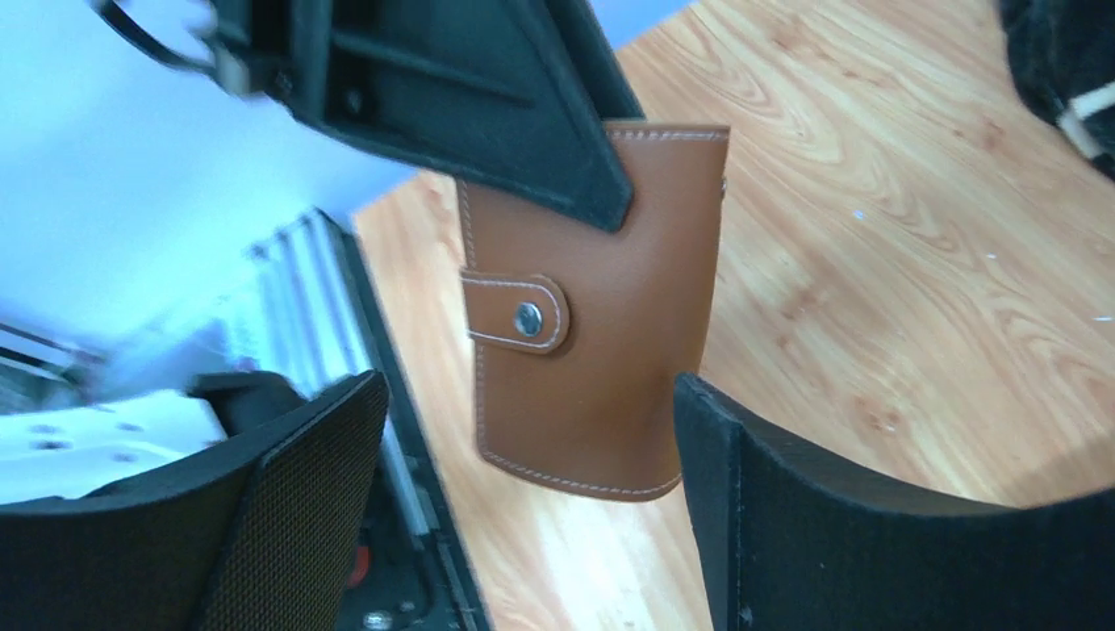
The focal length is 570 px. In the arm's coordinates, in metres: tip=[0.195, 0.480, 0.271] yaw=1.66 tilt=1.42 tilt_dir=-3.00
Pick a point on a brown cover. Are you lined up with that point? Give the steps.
Brown cover: at (575, 381)
Going straight down, the gripper lands at: (550, 409)
Error right in the image ≈ 0.009 m
Error up in the image ≈ 0.005 m
Image right, in the arm's axes = (cos(yaw), sin(yaw)) = (cos(1.66), sin(1.66)) = (-0.089, 0.996)
Image up, in the arm's axes = (-sin(yaw), cos(yaw)) = (-0.996, -0.089)
Move = error right · image right + error up · image up = 0.009 · (-0.089, 0.996) + 0.005 · (-0.996, -0.089) = (-0.006, 0.009) m
Goal = tip + move = (0.195, 0.480) + (-0.006, 0.009) = (0.189, 0.489) m
Distance to move = √((-0.006)² + 0.009²) = 0.011 m
Lined up (within 0.02 m)? 0.011 < 0.02, so yes
